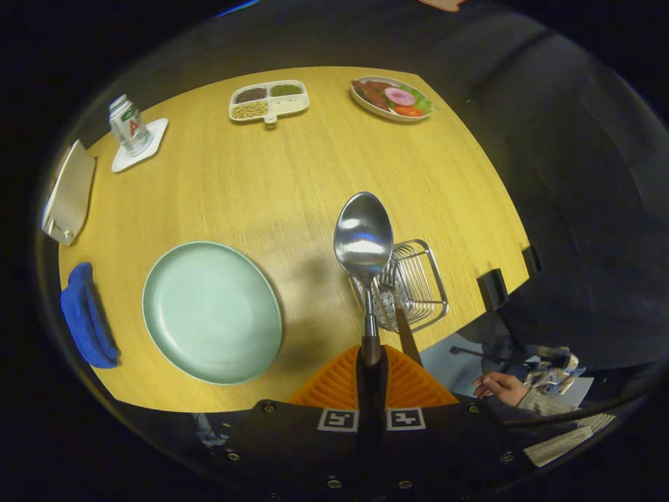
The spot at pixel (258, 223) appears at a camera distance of 12 in.
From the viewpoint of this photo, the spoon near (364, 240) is 6 in away.
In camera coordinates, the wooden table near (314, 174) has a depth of 14 in.
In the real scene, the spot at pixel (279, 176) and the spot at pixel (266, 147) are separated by 3 in, point to point.
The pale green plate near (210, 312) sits 10 in from the camera.
